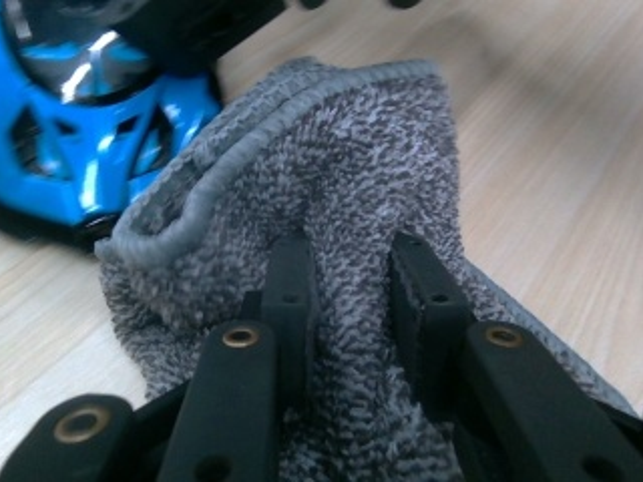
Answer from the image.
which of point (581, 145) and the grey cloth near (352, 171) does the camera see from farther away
point (581, 145)

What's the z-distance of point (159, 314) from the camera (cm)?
8.7 cm

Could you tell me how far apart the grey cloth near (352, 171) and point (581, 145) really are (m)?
0.131 m

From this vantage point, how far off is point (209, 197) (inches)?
3.3 in

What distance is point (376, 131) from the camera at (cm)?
9.4 cm

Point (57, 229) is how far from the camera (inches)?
4.1 in

